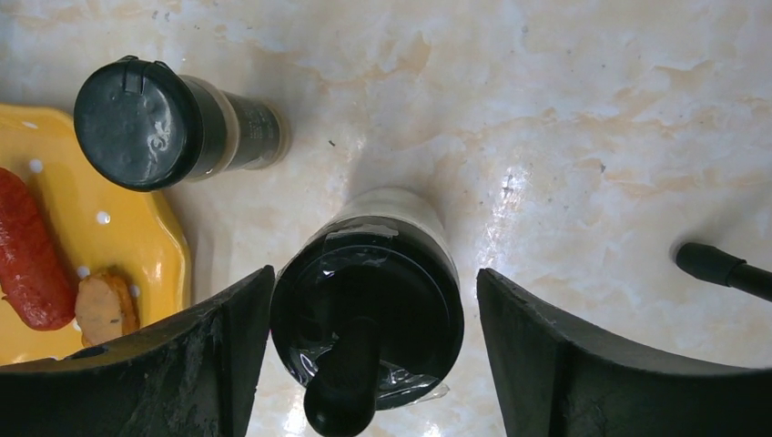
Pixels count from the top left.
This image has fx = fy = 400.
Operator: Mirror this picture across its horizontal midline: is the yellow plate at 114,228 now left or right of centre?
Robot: Left.
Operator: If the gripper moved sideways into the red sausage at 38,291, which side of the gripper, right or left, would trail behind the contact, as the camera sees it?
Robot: Right.
